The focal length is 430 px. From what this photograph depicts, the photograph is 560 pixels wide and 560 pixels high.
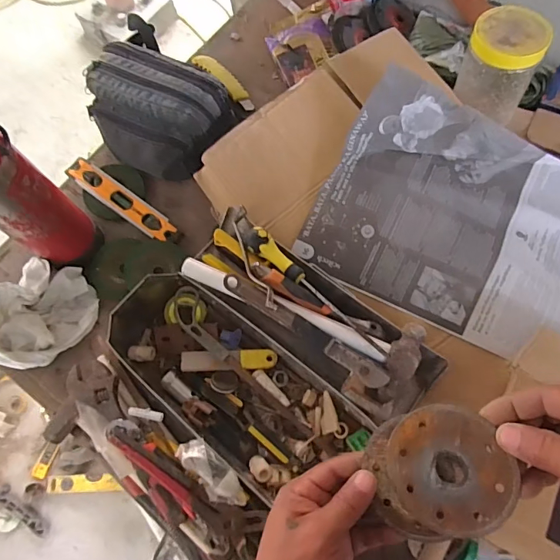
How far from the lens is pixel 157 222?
70.9cm

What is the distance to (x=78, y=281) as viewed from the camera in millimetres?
669

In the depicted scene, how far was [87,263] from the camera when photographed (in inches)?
27.24

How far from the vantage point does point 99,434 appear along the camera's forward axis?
55.7 cm

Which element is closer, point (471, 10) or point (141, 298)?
point (141, 298)

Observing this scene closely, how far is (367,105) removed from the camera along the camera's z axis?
574 mm

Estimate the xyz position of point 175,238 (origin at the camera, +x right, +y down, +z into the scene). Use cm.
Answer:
(-16.8, -6.7, 70.4)

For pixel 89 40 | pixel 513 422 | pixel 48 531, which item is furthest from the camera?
pixel 89 40

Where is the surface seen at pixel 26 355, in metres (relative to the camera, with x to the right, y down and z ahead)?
(-0.369, 0.110, 0.649)

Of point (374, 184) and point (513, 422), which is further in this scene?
point (374, 184)

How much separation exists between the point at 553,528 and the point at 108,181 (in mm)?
785

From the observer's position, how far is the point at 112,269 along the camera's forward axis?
687mm

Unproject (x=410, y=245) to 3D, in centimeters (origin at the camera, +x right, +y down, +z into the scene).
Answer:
(18.6, -4.9, 60.0)

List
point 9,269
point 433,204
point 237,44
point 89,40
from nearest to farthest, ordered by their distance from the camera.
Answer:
point 433,204, point 9,269, point 237,44, point 89,40

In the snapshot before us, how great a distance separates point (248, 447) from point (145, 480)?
128 mm

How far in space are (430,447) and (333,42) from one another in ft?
2.472

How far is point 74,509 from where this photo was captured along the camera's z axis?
1386 millimetres

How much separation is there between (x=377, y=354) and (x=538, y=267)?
10.24 inches

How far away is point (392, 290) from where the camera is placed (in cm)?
60.0

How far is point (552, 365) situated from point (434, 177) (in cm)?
29.5

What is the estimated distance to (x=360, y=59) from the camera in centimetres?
65.4

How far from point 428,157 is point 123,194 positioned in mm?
484

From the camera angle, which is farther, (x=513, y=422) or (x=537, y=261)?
(x=537, y=261)
